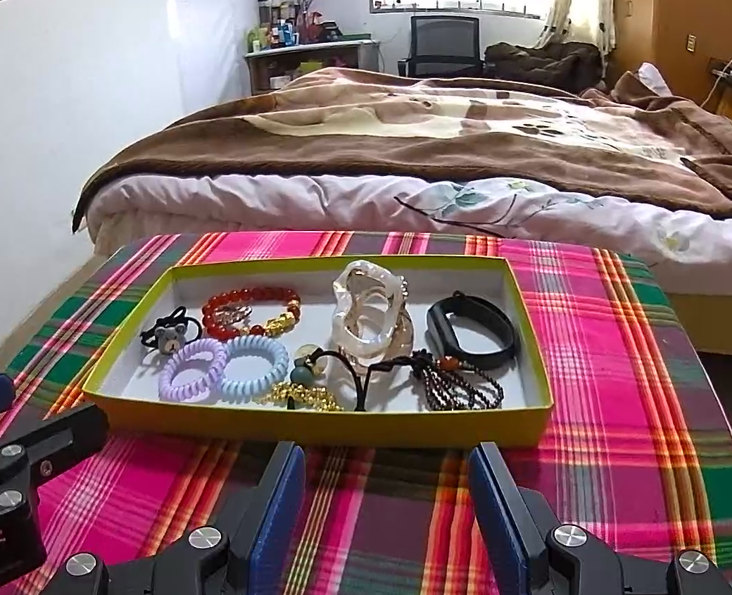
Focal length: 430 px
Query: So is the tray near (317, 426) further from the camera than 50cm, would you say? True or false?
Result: false
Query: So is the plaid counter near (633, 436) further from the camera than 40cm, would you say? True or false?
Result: false
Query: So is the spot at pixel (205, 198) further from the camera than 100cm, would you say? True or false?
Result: false
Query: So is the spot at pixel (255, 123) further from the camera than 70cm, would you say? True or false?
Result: true
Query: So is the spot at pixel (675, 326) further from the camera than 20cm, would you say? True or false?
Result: true
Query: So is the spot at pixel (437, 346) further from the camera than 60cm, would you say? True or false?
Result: false
